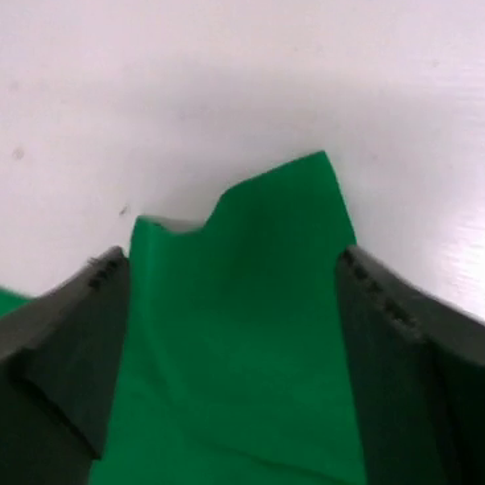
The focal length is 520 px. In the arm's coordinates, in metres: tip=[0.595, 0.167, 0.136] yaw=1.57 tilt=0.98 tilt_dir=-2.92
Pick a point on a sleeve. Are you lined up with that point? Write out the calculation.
Sleeve: at (257, 239)
Going straight down, the gripper lands at: (311, 244)
Error right in the picture ≈ -0.030 m
Error up in the picture ≈ 0.003 m
Picture right, in the arm's axes = (cos(yaw), sin(yaw)) = (cos(1.57), sin(1.57)) = (0.001, 1.000)
Picture up, in the arm's axes = (-sin(yaw), cos(yaw)) = (-1.000, 0.001)
Move = error right × picture right + error up × picture up = -0.030 × (0.001, 1.000) + 0.003 × (-1.000, 0.001) = (-0.003, -0.030) m
Target = tip + move = (0.595, 0.167) + (-0.003, -0.030) = (0.592, 0.137) m
Distance to move = √((-0.003)² + (-0.030)²) = 0.030 m
Lined up (within 0.02 m)? 0.030 ≥ 0.02, so no
